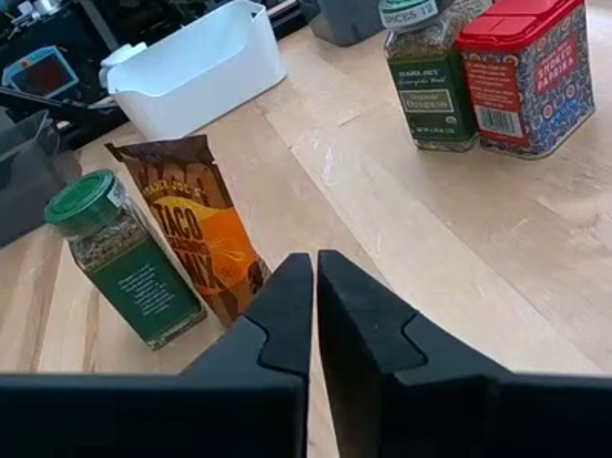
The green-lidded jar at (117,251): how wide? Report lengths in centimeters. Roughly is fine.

4cm.

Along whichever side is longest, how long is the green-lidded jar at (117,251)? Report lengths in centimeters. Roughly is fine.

11cm.

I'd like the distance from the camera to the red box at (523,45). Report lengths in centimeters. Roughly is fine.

26cm.

